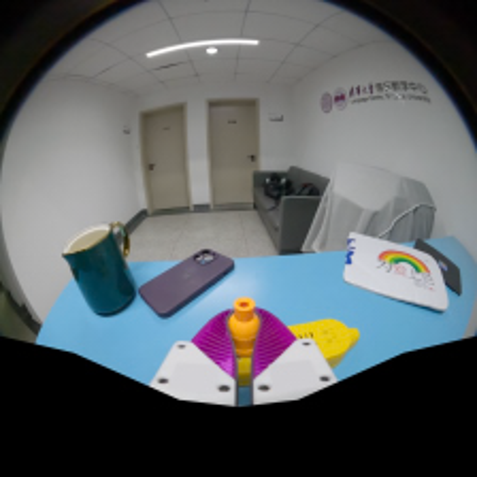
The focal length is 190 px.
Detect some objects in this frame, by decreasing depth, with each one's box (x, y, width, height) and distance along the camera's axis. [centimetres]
beige door: [143, 106, 47, 105], 313.3 cm
beige door: [209, 100, 49, 104], 298.6 cm
black bag: [264, 172, 30, 39], 246.5 cm
black bag: [296, 183, 23, 13], 204.2 cm
gray sofa: [253, 166, 77, 90], 163.3 cm
white cloth cover: [302, 164, 132, 89], 64.5 cm
purple smartphone: [138, 249, 96, 68], 26.1 cm
dark green mug: [62, 221, 74, 94], 19.4 cm
yellow lemon-shaped grater: [287, 319, 73, 47], 15.9 cm

